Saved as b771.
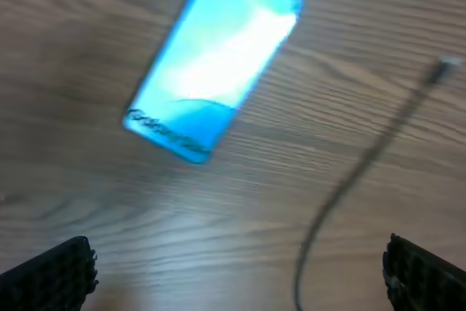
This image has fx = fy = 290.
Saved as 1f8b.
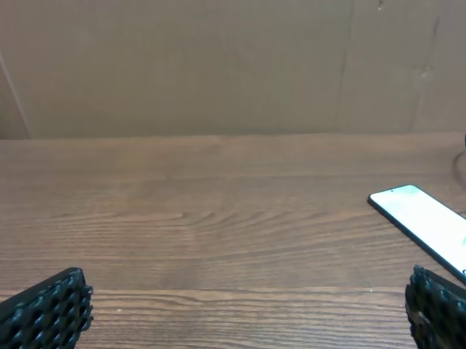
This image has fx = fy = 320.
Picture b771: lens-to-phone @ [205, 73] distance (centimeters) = 22.3
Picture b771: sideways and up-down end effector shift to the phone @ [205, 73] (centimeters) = left 2.0, up 2.9
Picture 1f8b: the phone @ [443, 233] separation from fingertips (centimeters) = 34.0
